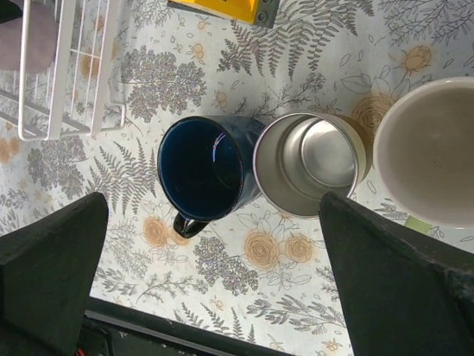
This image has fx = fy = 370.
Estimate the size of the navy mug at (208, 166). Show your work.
True size: about 9.2 cm
Edge pixels: (205, 225), (212, 116)
Size in the image = sqrt((212 - 205)^2 + (225 - 116)^2) = 109 px
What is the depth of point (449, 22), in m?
0.275
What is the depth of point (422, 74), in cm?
28.9
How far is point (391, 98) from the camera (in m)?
0.303
